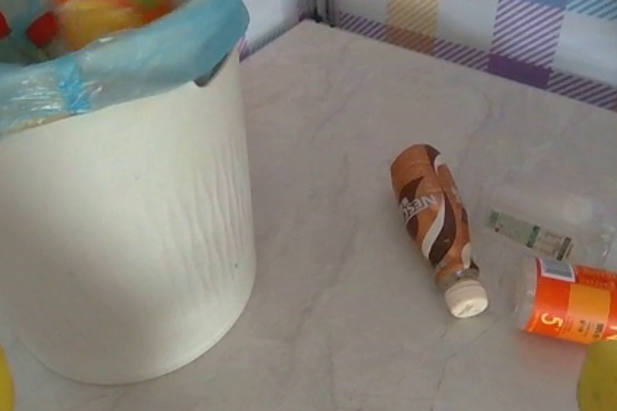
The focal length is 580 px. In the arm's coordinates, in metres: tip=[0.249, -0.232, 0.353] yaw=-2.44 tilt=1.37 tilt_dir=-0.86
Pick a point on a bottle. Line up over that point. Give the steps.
Bottle: at (432, 206)
Going straight down, the gripper lands: below the picture
Offset right in the picture ~ 0.105 m
Offset up in the picture ~ 0.321 m
Picture right, in the arm's axes = (cos(yaw), sin(yaw)) = (cos(-2.44), sin(-2.44)) = (-0.764, -0.645)
Picture up, in the arm's axes = (-sin(yaw), cos(yaw)) = (0.645, -0.764)
Move = offset right * picture right + offset up * picture up = 0.105 * (-0.764, -0.645) + 0.321 * (0.645, -0.764) = (0.127, -0.313) m
Target = tip + move = (0.249, -0.232) + (0.127, -0.313) = (0.376, -0.545) m
Length of the move = sqrt(0.127**2 + (-0.313)**2) = 0.338 m
Lined up to begin with (within 0.02 m)? 0.338 >= 0.02, so no
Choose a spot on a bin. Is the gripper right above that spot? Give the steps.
Bin: at (101, 220)
Going straight down, the gripper lands: below the picture
Offset right in the picture ~ -0.122 m
Offset up in the picture ~ 0.192 m
Picture right, in the arm's axes = (cos(yaw), sin(yaw)) = (cos(-2.44), sin(-2.44)) = (-0.764, -0.645)
Picture up, in the arm's axes = (-sin(yaw), cos(yaw)) = (0.645, -0.764)
Move = offset right * picture right + offset up * picture up = -0.122 * (-0.764, -0.645) + 0.192 * (0.645, -0.764) = (0.217, -0.068) m
Target = tip + move = (0.249, -0.232) + (0.217, -0.068) = (0.466, -0.300) m
Length of the move = sqrt(0.217**2 + (-0.068)**2) = 0.227 m
Lined up (within 0.02 m)? 0.227 >= 0.02, so no
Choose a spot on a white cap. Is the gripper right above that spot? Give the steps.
White cap: at (467, 300)
Going straight down, the gripper lands: below the picture
Offset right in the picture ~ 0.120 m
Offset up in the picture ~ 0.241 m
Picture right, in the arm's axes = (cos(yaw), sin(yaw)) = (cos(-2.44), sin(-2.44)) = (-0.764, -0.645)
Picture up, in the arm's axes = (-sin(yaw), cos(yaw)) = (0.645, -0.764)
Move = offset right * picture right + offset up * picture up = 0.120 * (-0.764, -0.645) + 0.241 * (0.645, -0.764) = (0.064, -0.262) m
Target = tip + move = (0.249, -0.232) + (0.064, -0.262) = (0.313, -0.494) m
Length of the move = sqrt(0.064**2 + (-0.262)**2) = 0.270 m
Lined up (within 0.02 m)? 0.270 >= 0.02, so no
